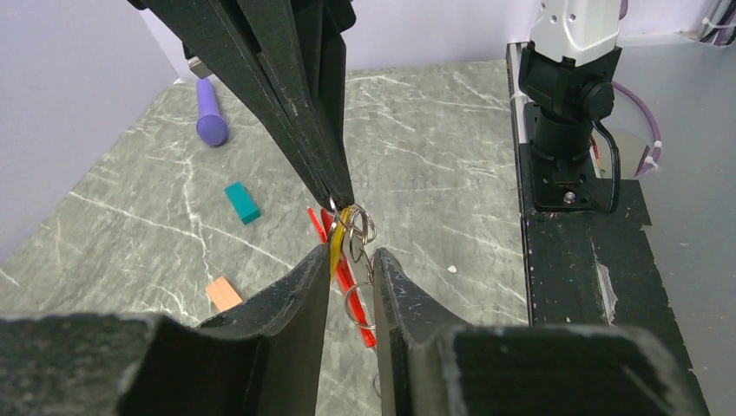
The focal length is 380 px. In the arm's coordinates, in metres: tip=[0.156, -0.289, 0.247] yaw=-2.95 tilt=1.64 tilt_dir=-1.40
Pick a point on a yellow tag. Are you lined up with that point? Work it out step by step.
Yellow tag: pixel (336, 243)
Going straight down, the gripper lands at: (414, 414)
Offset right in the image: about -0.006 m
Offset up in the image: about 0.005 m
Image right, in the arm's axes = (cos(yaw), sin(yaw)) = (cos(-2.95), sin(-2.95)) = (-0.982, -0.190)
Image up, in the arm's axes = (-sin(yaw), cos(yaw)) = (0.190, -0.982)
Move = offset right * image right + offset up * image up = -0.006 * (-0.982, -0.190) + 0.005 * (0.190, -0.982) = (0.007, -0.004) m
New position = tip + move = (0.156, -0.289) + (0.007, -0.004) = (0.163, -0.293) m
Length of the move = sqrt(0.007^2 + (-0.004)^2) = 0.008 m
Lined up (within 0.02 m)? 0.008 < 0.02, so yes
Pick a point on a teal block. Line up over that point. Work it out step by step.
Teal block: pixel (236, 192)
Going straight down, the gripper lands at: (414, 414)
Offset right in the image: about -0.224 m
Offset up in the image: about 0.287 m
Image right, in the arm's axes = (cos(yaw), sin(yaw)) = (cos(-2.95), sin(-2.95)) = (-0.982, -0.190)
Image up, in the arm's axes = (-sin(yaw), cos(yaw)) = (0.190, -0.982)
Move = offset right * image right + offset up * image up = -0.224 * (-0.982, -0.190) + 0.287 * (0.190, -0.982) = (0.274, -0.239) m
New position = tip + move = (0.156, -0.289) + (0.274, -0.239) = (0.430, -0.528) m
Length of the move = sqrt(0.274^2 + (-0.239)^2) = 0.364 m
Lined up before moving (within 0.02 m)? 0.364 >= 0.02, so no
